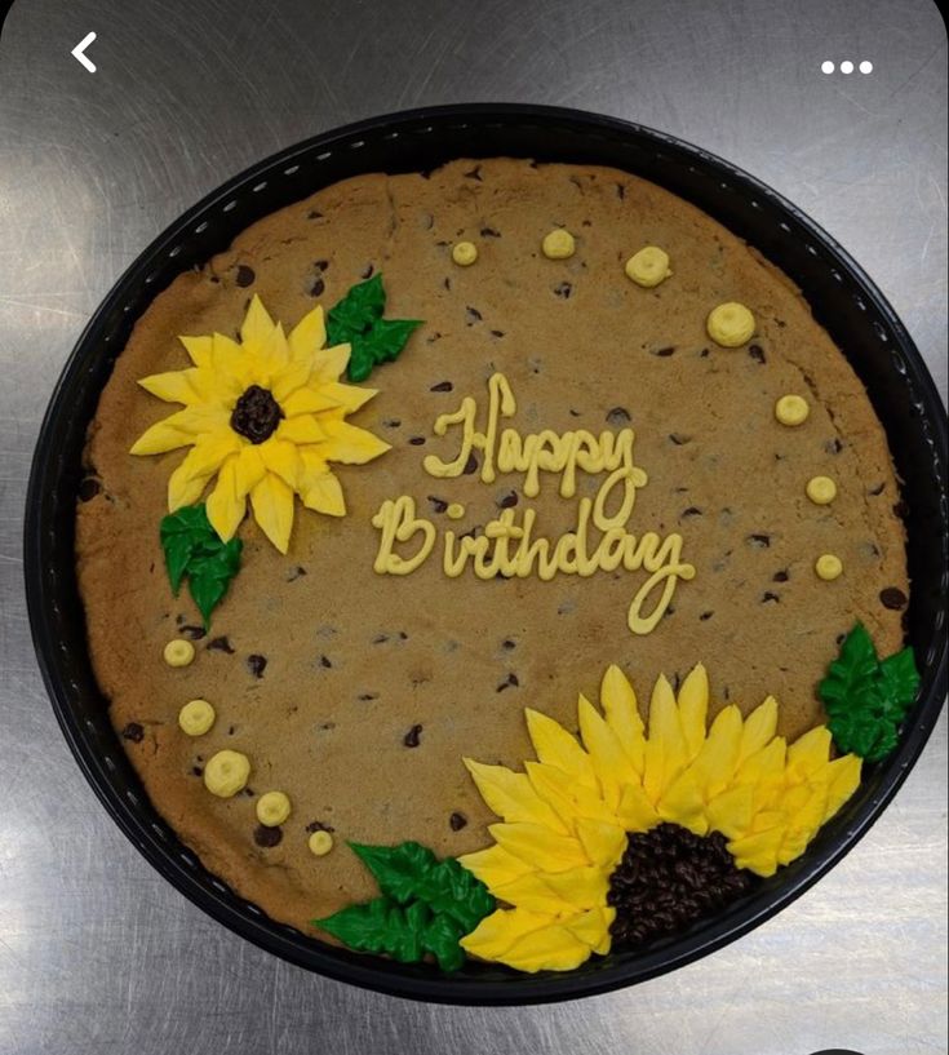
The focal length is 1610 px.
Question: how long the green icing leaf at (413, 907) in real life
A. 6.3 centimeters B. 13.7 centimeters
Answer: A.

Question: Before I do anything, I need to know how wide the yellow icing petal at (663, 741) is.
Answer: 1.3 centimeters

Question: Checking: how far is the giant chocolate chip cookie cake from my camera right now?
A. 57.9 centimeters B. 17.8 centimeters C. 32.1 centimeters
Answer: A.

